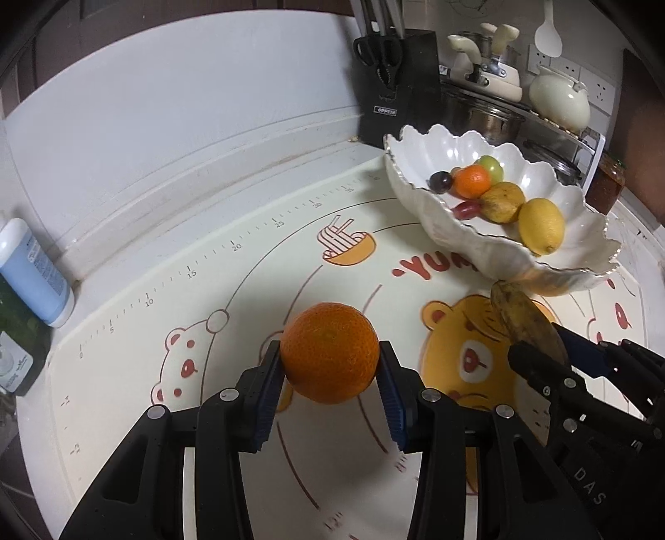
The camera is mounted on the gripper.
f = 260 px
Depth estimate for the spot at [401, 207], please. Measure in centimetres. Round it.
26
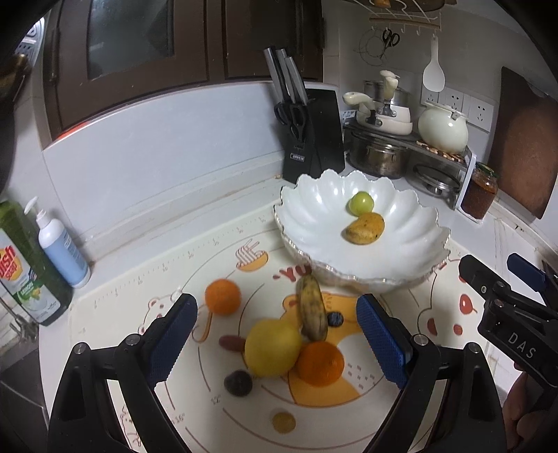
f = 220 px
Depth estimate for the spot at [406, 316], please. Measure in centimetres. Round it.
23
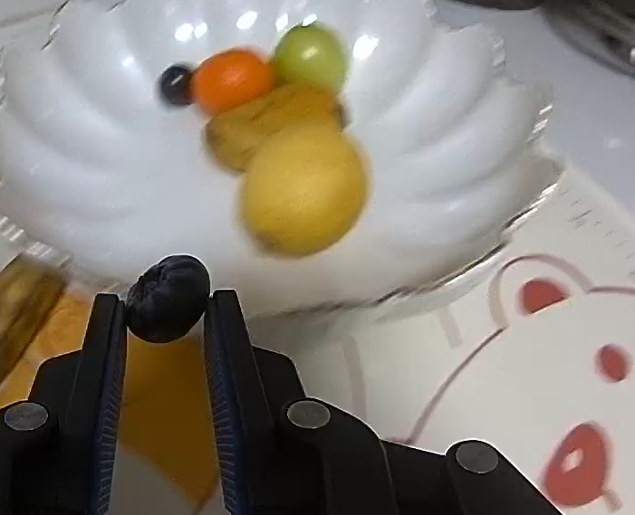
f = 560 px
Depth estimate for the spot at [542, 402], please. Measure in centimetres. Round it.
23
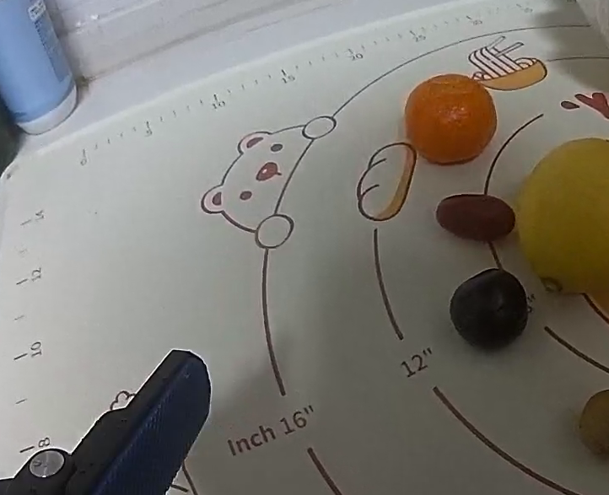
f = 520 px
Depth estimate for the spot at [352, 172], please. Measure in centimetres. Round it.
26
